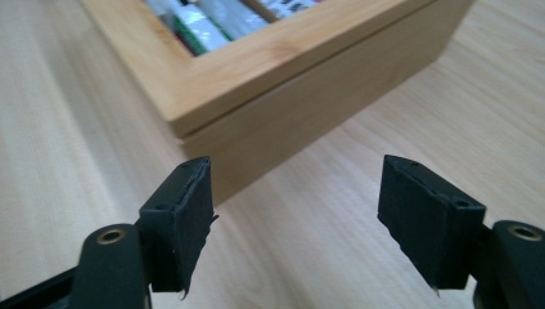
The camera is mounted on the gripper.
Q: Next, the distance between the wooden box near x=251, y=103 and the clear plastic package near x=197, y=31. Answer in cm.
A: 5.2 cm
